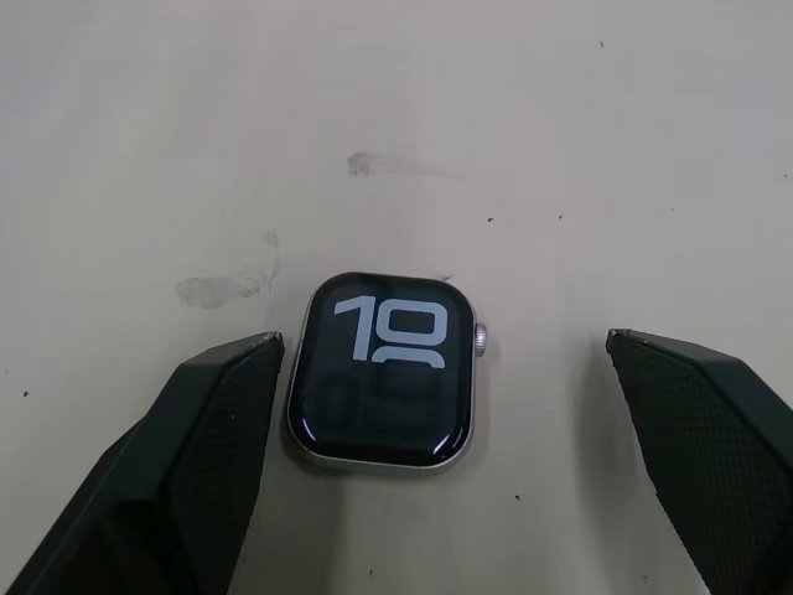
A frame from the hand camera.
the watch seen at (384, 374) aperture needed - 3.5 centimeters
